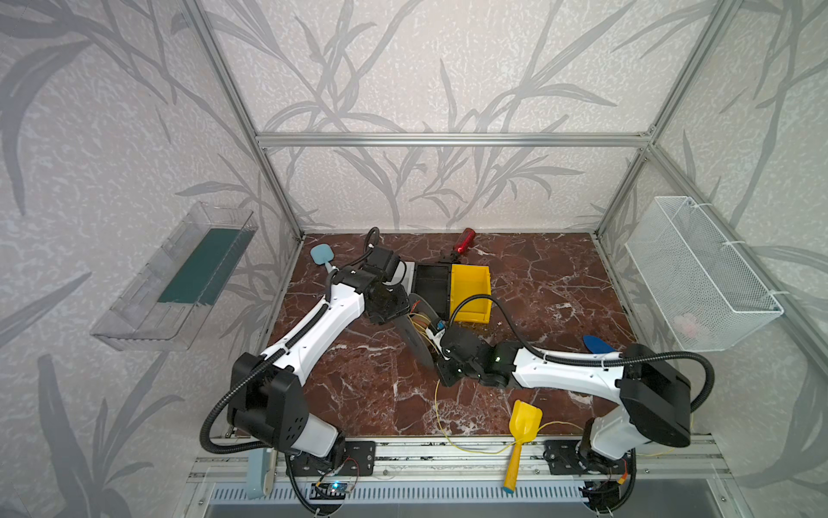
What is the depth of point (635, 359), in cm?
46.3
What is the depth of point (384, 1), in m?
0.731
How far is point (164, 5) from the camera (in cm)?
66.7
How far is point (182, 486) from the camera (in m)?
0.719
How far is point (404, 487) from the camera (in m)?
0.717
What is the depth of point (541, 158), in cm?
105.2
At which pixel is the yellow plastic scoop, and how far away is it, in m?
(525, 418), 0.804 m
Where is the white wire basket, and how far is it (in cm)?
(712, 292), 63.3 cm
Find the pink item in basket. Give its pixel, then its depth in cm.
(687, 323), 74.4 cm
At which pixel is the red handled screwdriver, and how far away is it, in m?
(467, 238), 1.183 m
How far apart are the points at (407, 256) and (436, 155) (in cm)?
37.1
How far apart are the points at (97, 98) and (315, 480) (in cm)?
84.6
